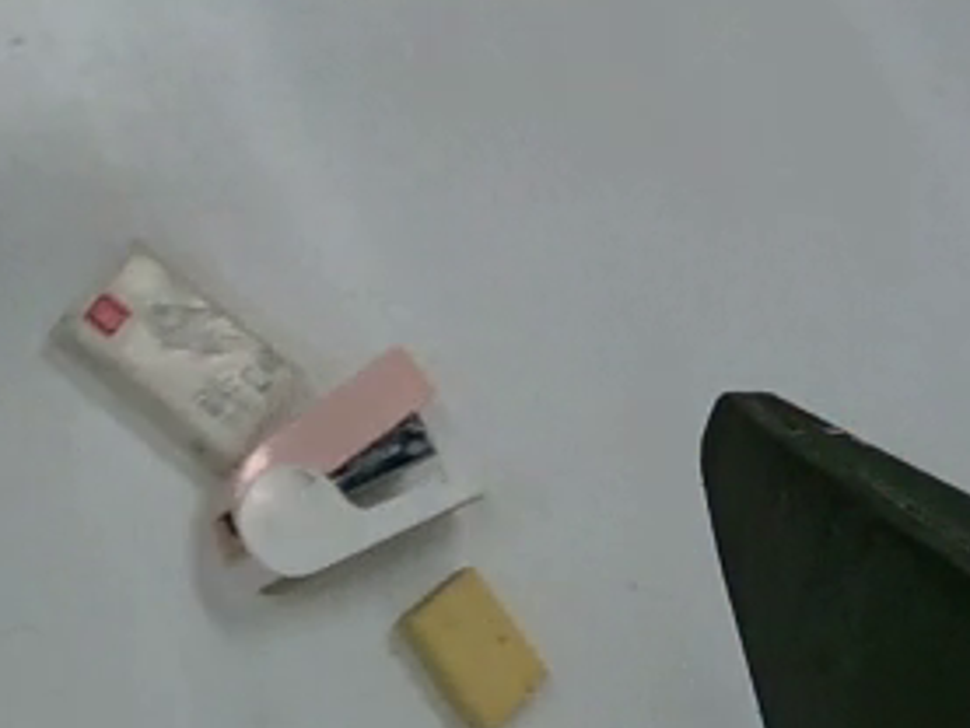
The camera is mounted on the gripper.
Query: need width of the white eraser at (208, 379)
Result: approximately 1.2 inches
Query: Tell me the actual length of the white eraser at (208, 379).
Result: approximately 2.0 inches
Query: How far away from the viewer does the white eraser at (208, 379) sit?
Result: approximately 12.9 inches
